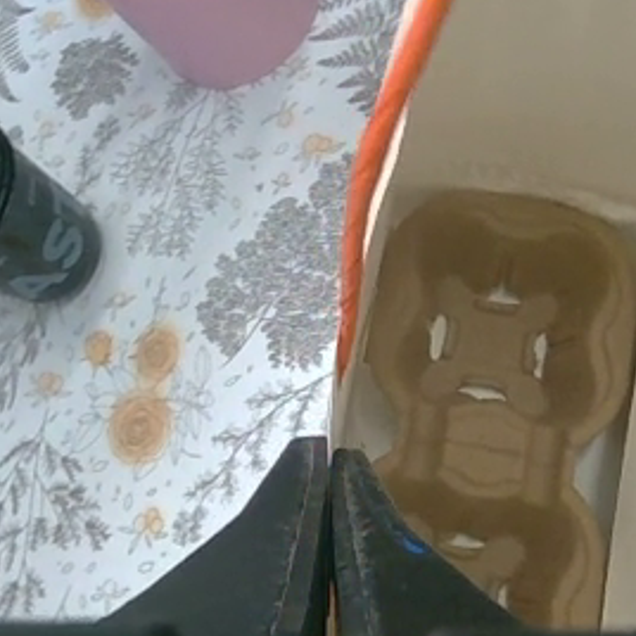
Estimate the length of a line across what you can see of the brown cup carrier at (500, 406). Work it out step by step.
Physical span ≈ 8.4 cm
Endpoints: (382, 390), (610, 421)
Span in pixels = √((610 - 382)² + (421 - 390)²) = 230 px
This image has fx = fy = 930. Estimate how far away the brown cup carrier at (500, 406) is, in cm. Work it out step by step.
Distance = focal length · physical span / span in pixels = 930 · 8.4 / 230 = 34.0 cm
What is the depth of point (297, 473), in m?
0.127
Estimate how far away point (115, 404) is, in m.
0.511
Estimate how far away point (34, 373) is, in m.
0.537
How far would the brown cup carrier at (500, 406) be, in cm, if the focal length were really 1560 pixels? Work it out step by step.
Distance = focal length · physical span / span in pixels = 1560 · 8.4 / 230 = 57.0 cm
